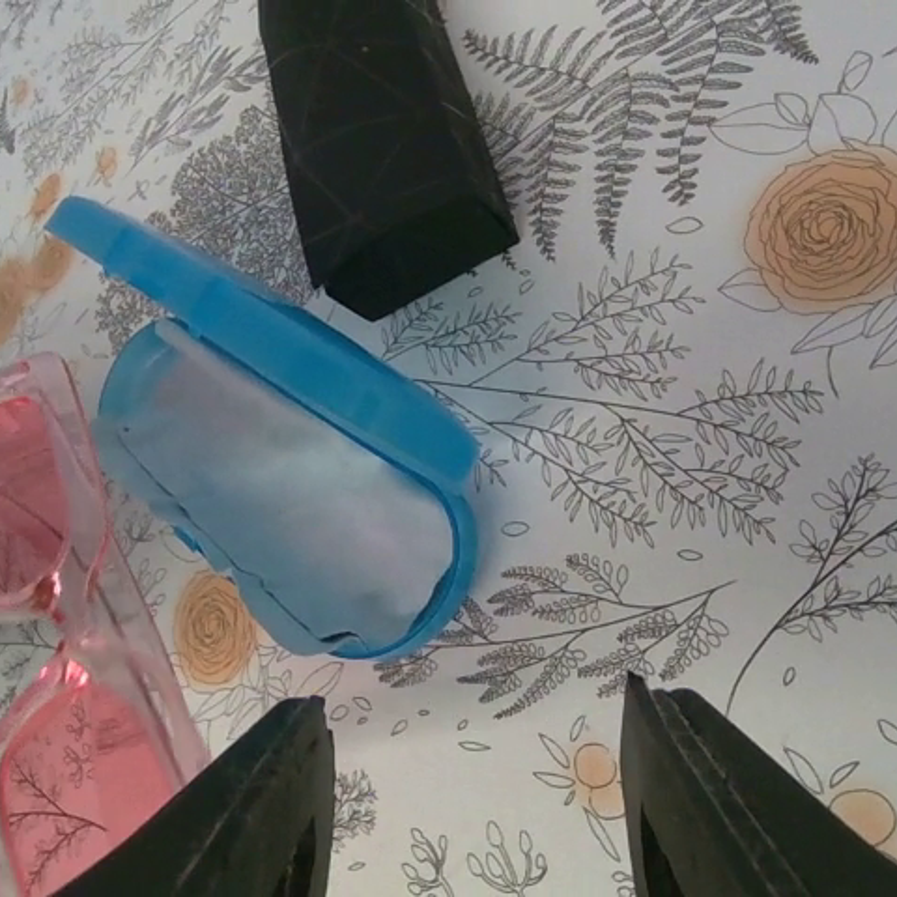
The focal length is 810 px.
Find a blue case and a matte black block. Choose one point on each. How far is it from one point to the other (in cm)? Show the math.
Blue case: at (260, 425), depth ≈ 26.5 cm
Matte black block: at (404, 213), depth ≈ 21.0 cm
Difference across the image ≈ 7.5 cm
Depth difference = 26.5 − 21.0 = 5.5 cm
Distance = √(difference across the image² + depth difference²) = √(7.5² + 5.5²) = 9.3 cm
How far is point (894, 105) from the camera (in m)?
0.19
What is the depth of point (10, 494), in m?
0.18
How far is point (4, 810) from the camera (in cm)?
15.1
